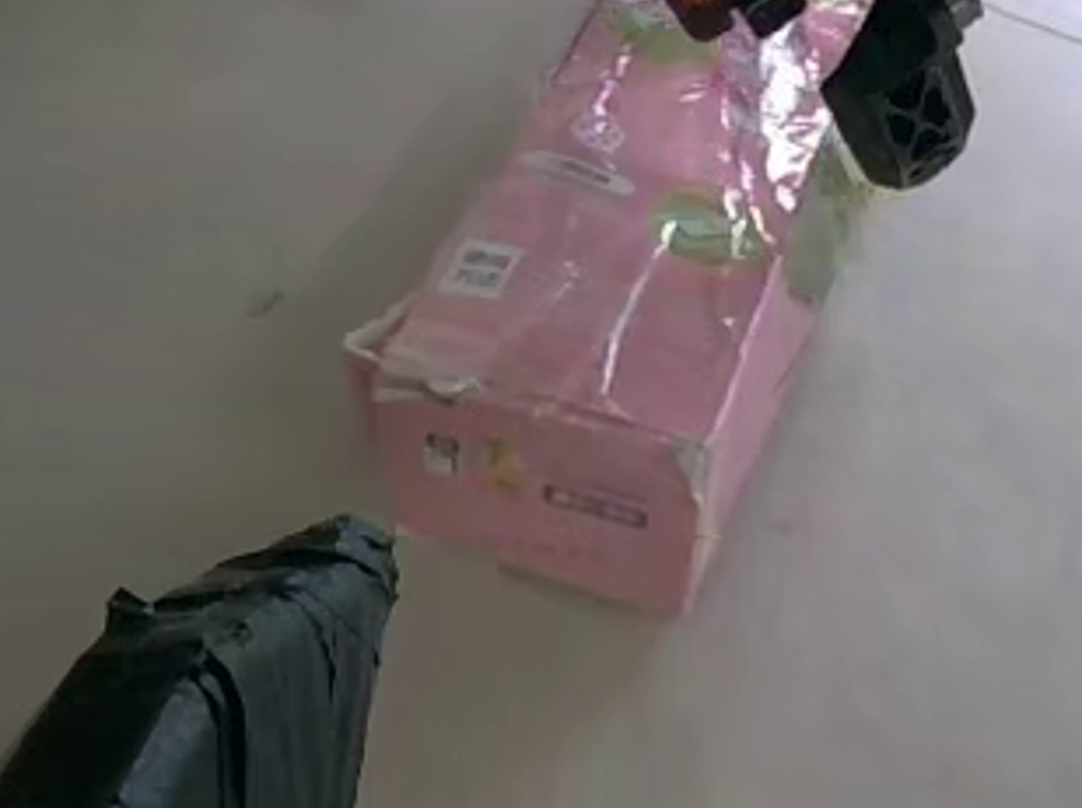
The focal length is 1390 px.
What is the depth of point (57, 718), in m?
0.070
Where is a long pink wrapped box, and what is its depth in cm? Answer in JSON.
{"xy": [614, 306], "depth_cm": 22.8}
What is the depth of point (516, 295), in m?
0.226
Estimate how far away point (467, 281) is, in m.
0.227
